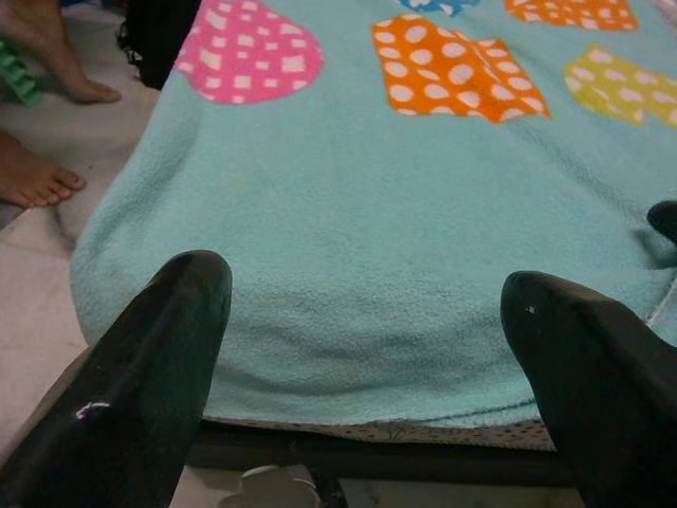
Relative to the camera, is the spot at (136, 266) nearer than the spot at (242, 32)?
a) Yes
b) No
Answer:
a
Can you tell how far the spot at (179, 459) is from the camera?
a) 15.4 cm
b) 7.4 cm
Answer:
b
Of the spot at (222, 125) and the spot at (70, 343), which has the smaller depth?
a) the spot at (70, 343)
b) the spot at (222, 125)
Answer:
b
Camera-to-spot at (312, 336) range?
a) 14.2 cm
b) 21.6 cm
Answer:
b
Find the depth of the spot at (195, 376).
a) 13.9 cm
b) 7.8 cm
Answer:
b
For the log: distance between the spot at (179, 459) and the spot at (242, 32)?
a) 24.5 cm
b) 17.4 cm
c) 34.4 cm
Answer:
c
